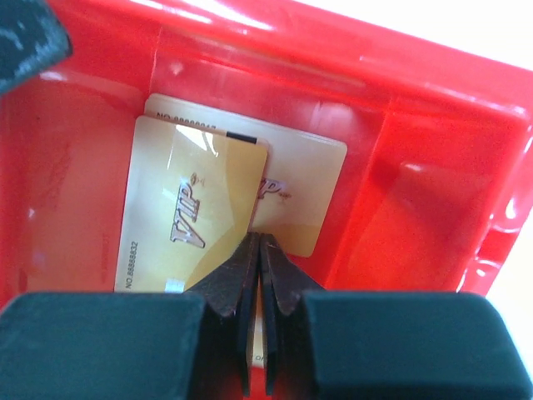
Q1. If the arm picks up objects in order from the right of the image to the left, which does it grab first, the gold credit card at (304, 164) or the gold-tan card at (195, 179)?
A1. the gold credit card

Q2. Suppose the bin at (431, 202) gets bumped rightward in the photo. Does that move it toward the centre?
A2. no

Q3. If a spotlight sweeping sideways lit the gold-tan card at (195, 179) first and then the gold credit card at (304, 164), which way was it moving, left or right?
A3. right

